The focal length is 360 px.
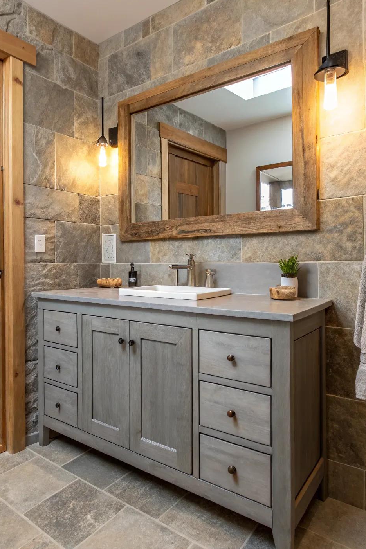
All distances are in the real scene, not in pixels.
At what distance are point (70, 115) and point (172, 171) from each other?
32.3 inches

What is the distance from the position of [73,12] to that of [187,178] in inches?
49.0

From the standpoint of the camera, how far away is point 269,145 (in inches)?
69.1

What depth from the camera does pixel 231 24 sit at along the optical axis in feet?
6.13

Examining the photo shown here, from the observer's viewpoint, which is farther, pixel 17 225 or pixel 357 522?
pixel 17 225

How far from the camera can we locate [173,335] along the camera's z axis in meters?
1.46

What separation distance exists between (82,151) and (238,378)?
6.06 feet

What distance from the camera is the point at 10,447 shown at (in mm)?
1957

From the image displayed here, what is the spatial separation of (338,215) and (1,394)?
6.50ft

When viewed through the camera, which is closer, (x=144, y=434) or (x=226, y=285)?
(x=144, y=434)

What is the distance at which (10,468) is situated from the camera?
5.95 feet

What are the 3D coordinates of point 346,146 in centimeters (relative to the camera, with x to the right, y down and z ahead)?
(71, -56, 156)

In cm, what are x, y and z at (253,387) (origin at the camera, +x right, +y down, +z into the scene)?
(25, 39, 125)

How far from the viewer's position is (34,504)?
5.02ft

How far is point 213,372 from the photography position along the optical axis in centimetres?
135

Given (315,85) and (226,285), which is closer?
(315,85)

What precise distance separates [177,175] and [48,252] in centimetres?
91

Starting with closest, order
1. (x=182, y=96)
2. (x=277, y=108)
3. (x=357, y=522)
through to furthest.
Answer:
(x=357, y=522) → (x=277, y=108) → (x=182, y=96)

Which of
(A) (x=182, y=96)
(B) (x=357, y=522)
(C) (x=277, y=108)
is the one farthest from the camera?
(A) (x=182, y=96)

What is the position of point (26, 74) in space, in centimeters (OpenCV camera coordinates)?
(-90, -115, 204)

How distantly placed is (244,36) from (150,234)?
115 cm

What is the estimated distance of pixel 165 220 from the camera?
2.14 metres

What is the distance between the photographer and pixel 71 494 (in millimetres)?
1594
